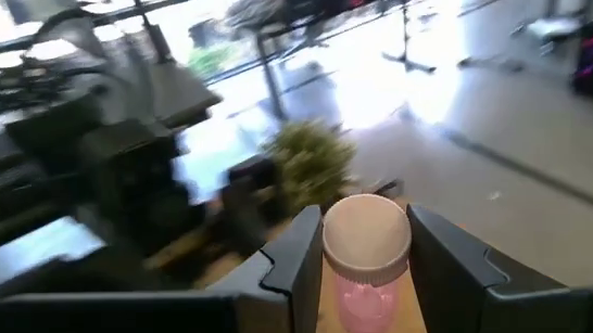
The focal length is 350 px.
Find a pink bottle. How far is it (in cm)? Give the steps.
Pixel: (366, 235)
Edge pixels: (332, 269), (405, 269)
Span in the image = 405 - 332 = 73 px
Physical span ≈ 2.0 cm
Distance from the camera = focal length * physical span / span in the image = 350 * 2.0 / 73 = 9.6 cm
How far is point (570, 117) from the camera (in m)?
2.217
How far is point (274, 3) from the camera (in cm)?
223.8
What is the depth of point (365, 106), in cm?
275.4
